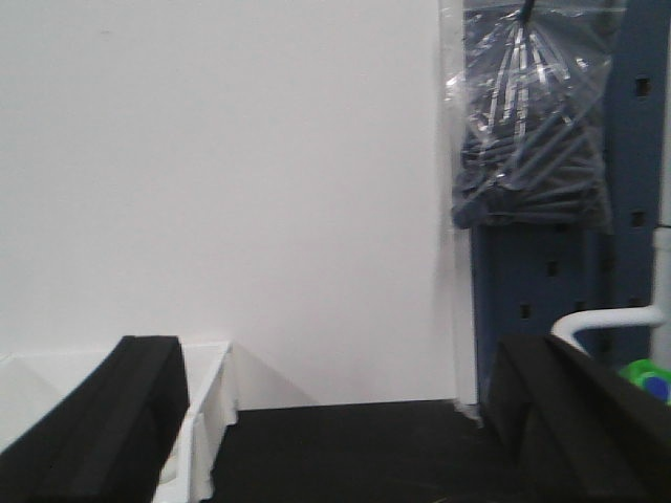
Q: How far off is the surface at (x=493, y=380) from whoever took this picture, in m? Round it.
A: The camera is 0.11 meters from the surface at (x=493, y=380).
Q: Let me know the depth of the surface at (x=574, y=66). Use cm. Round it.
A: Depth: 58 centimeters.
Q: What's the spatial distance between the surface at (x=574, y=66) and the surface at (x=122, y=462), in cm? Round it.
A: Somewhere around 62 centimeters.
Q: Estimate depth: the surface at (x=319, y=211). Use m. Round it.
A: 0.68 meters from the camera.
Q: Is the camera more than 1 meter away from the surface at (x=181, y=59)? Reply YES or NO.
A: NO.
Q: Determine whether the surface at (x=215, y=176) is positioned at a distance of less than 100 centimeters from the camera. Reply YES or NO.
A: YES.
